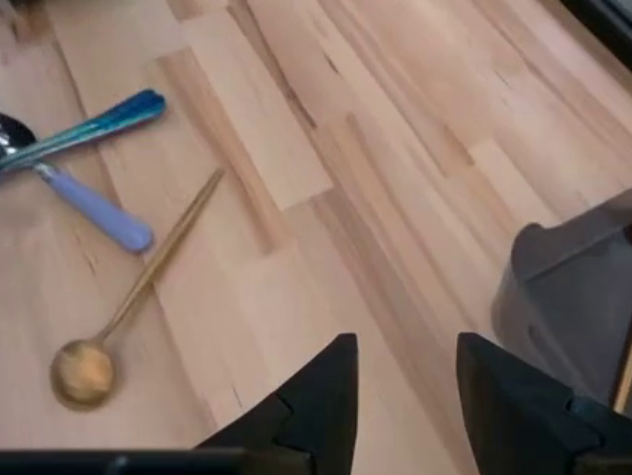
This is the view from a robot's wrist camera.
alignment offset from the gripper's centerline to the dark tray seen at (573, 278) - 11.7 centimetres to the right; 5.6 centimetres down
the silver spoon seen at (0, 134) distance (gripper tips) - 36.8 centimetres
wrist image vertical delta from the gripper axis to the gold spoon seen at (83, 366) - 9.2 centimetres down
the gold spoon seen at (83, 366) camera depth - 27.0 centimetres
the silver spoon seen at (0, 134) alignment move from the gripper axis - 27.1 centimetres to the left; 2.6 centimetres up
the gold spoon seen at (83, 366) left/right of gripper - Left
